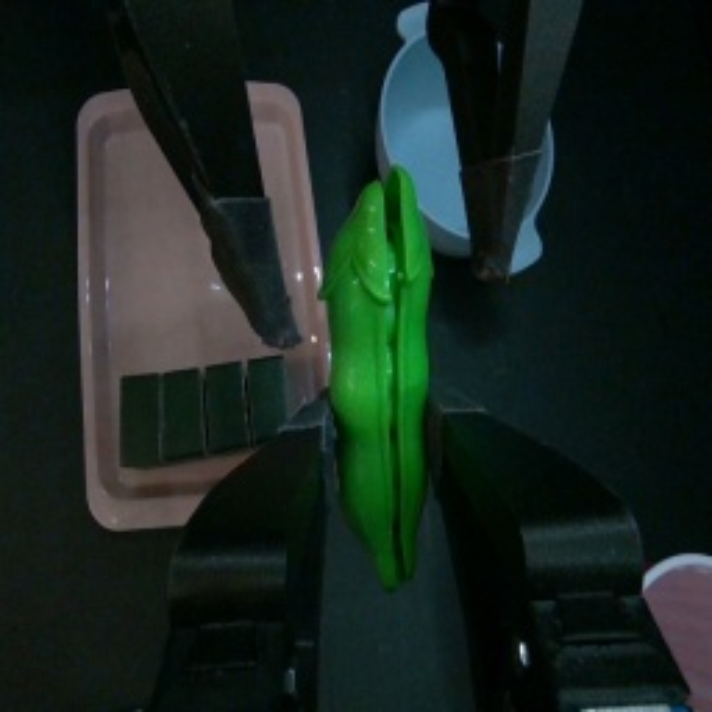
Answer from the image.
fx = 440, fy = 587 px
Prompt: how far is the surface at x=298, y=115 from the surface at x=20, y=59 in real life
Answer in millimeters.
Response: 198

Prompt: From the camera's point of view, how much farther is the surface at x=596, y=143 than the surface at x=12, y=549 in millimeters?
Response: 97

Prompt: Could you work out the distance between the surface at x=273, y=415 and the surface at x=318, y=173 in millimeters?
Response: 147

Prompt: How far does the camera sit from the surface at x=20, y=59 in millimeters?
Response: 307

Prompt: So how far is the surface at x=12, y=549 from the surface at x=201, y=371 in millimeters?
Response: 139

